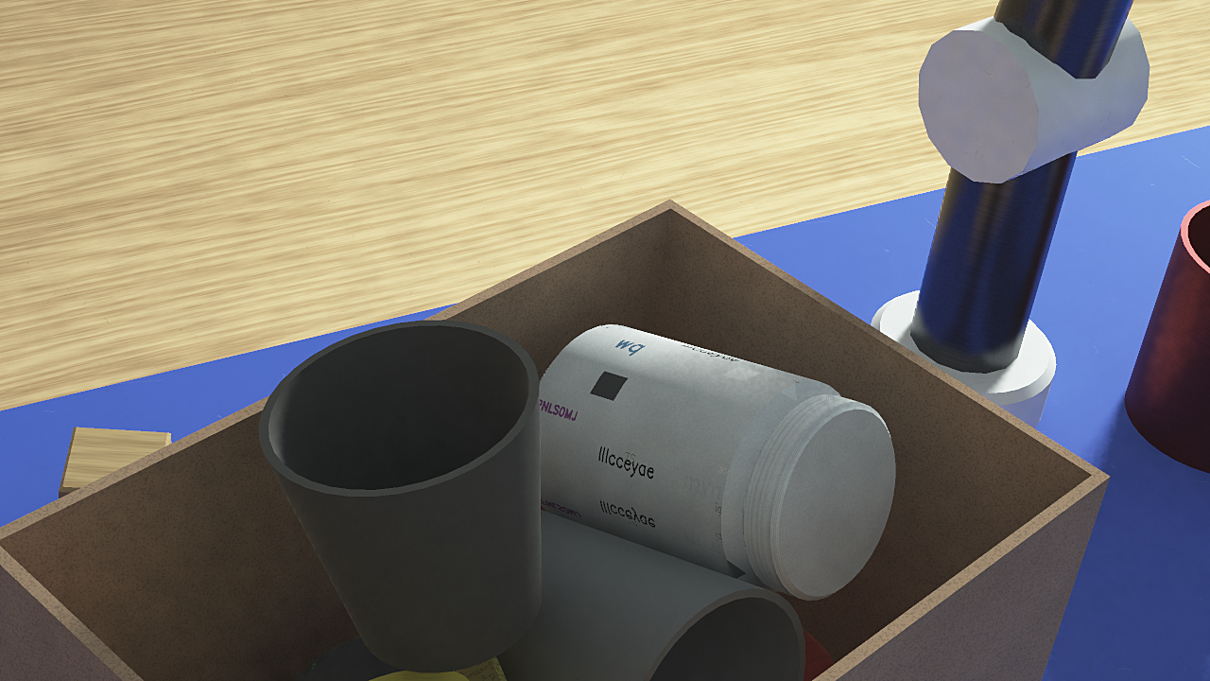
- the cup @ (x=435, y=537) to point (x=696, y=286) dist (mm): 222
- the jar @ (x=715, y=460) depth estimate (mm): 710
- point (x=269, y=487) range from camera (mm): 723
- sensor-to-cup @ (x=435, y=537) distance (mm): 634
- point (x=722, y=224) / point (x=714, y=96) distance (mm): 295
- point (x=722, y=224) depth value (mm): 2627
